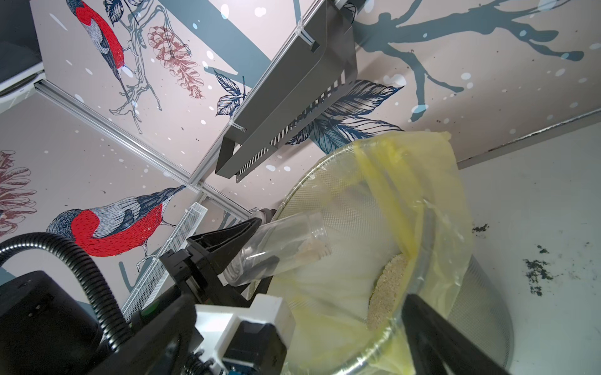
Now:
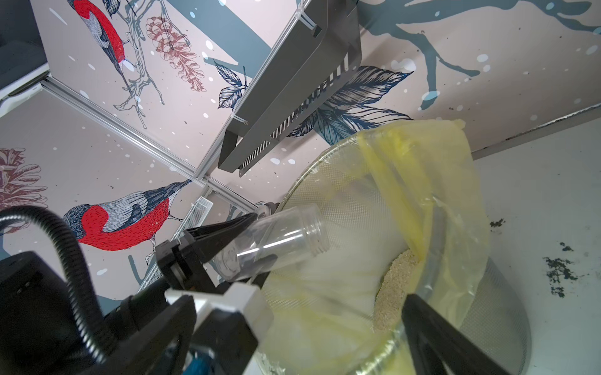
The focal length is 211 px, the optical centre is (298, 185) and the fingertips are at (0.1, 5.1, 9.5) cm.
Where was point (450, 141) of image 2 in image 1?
[438, 151]
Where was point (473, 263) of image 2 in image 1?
[459, 258]
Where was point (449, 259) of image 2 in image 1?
[438, 254]
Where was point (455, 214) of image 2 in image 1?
[443, 214]
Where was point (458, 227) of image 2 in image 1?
[445, 226]
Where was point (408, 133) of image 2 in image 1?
[400, 143]
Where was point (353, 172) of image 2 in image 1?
[348, 178]
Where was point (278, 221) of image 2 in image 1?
[284, 226]
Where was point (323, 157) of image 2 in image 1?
[320, 164]
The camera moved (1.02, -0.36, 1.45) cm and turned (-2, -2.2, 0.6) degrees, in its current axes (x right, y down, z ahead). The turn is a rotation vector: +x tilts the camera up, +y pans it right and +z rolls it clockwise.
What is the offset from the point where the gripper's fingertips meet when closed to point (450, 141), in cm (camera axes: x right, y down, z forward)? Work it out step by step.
Match in image 1: (438, 151)
Lens distortion: small
Without the rotation = (438, 151) rotated by (2, 2.2, -0.6) degrees = (451, 141)
Parallax in x = 451 - 450 = 1 px, too small to triangulate
Depth by eye: about 17.9 cm
Right of the camera: about 12.9 cm
Down from the camera: about -3.4 cm
Offset = (right, down, depth) - fingertips = (12.9, -3.4, 17.9) - (0.1, 5.1, 9.5) = (12.8, -8.5, 8.4) cm
Between the fingers? no
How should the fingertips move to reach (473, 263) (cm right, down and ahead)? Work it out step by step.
Match in image 1: (459, 258)
Lens distortion: small
Without the rotation = (459, 258) rotated by (2, 2.2, -0.6) degrees = (471, 250)
Parallax in y = 250 - 263 = -13 px
Pixels from centre = 250 - 185 = 65 px
Depth = (focal length * move down - pixels from centre * move ahead) / parallax = (211 * (-0.36) - 65 * 1.45) / (-13) = (-75.96 - 94.25) / (-13) = -170.21 / (-13) = 13.1 cm
Right of the camera: about 10.9 cm
Down from the camera: about 4.6 cm
Offset = (right, down, depth) - fingertips = (10.9, 4.6, 13.1) - (0.1, 5.1, 9.5) = (10.8, -0.5, 3.6) cm
Between the fingers? no
